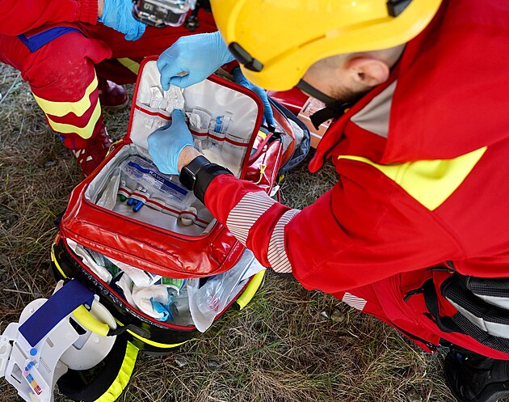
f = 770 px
**camera distance: the helmet chin strap at x=330, y=103 less than the blue nitrile glove at x=192, y=59?
[a] Yes
[b] No**
a

**What's nearer the camera in this picture, the surface at x=378, y=204 or the surface at x=223, y=87?
[a] the surface at x=378, y=204
[b] the surface at x=223, y=87**
a

**Which lies at a shorter distance from the camera: the surface at x=250, y=20 or the surface at x=238, y=221?
[a] the surface at x=250, y=20
[b] the surface at x=238, y=221**
a

**The blue nitrile glove at x=192, y=59 is how far from the helmet chin strap at x=330, y=103?
[a] 0.26 m
[b] 0.41 m
[c] 0.64 m
[d] 1.01 m**
b

